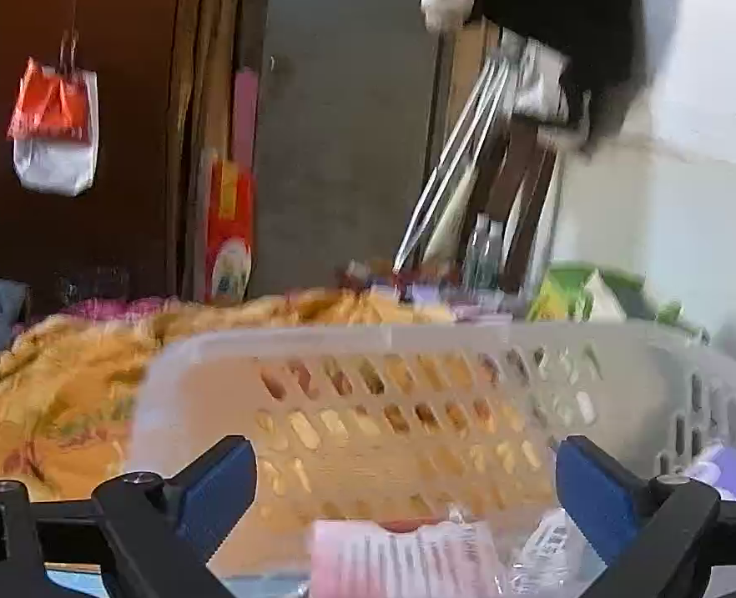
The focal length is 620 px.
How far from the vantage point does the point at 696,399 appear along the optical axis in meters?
0.299

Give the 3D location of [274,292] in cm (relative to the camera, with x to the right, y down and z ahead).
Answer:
(-40.1, -2.8, 264.2)

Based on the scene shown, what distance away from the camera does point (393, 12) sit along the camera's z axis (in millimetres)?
2405

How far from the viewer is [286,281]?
2.653 meters

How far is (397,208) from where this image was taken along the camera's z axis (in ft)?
8.725

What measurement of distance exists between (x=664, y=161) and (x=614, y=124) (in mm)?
210

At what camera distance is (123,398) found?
922 millimetres

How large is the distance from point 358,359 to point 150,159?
2.057 m

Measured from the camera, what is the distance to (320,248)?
2.646 meters

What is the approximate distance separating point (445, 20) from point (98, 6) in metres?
1.465

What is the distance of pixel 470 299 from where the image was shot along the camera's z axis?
1.344 meters

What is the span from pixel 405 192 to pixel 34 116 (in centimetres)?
154.6

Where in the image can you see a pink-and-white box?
(405,565)

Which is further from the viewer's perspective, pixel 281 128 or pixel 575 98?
pixel 281 128

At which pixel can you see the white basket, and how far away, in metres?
[723, 381], 0.283 metres

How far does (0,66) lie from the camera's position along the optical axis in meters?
1.875

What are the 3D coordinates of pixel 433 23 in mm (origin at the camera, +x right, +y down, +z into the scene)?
(120, -527, 1105)

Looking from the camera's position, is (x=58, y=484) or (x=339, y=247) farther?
(x=339, y=247)

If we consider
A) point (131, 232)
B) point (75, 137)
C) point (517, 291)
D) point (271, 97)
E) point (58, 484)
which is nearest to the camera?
point (58, 484)
